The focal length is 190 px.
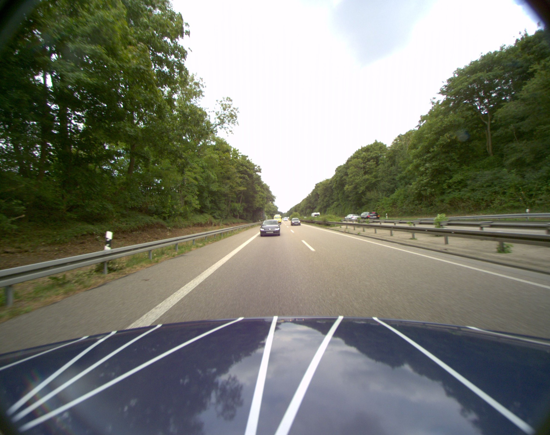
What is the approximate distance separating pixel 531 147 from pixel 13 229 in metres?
37.4

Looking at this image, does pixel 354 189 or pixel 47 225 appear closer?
pixel 47 225

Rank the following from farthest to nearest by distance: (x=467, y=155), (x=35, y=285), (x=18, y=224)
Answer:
1. (x=467, y=155)
2. (x=18, y=224)
3. (x=35, y=285)

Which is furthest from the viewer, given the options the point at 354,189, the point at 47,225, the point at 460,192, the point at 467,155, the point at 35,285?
the point at 354,189

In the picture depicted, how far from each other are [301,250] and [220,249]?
4.63 m

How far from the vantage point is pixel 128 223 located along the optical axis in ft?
40.3

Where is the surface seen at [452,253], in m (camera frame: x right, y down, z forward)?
(6.58, 1.27, 7.21)

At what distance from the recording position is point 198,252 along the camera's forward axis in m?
10.1

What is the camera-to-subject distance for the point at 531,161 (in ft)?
66.3

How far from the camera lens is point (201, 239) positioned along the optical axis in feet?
47.9

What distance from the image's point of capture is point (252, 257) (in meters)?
8.23

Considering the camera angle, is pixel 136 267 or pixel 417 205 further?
pixel 417 205

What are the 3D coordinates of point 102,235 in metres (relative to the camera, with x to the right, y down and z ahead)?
(-8.95, 0.82, 9.94)

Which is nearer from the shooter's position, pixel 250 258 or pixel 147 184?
pixel 250 258

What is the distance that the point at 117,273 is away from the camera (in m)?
5.78

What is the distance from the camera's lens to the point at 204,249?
11111mm

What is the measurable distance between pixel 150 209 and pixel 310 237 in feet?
39.8

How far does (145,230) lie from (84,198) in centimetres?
368

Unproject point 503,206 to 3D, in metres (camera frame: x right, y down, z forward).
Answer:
(24.17, -1.34, 20.55)

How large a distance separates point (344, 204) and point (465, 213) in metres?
45.6

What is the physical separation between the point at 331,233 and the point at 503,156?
2889 cm

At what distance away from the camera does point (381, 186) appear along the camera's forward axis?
47.1 m

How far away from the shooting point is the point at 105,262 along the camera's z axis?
18.4ft
